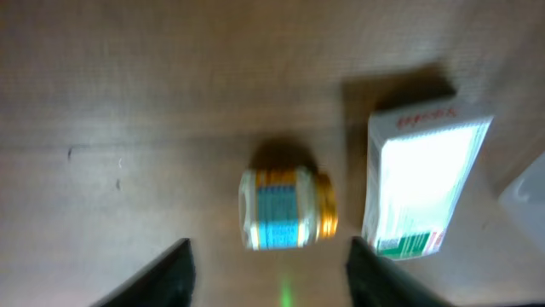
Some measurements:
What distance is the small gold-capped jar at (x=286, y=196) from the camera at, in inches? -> ~5.8 in.
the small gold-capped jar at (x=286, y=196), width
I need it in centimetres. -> ~5.2 cm.
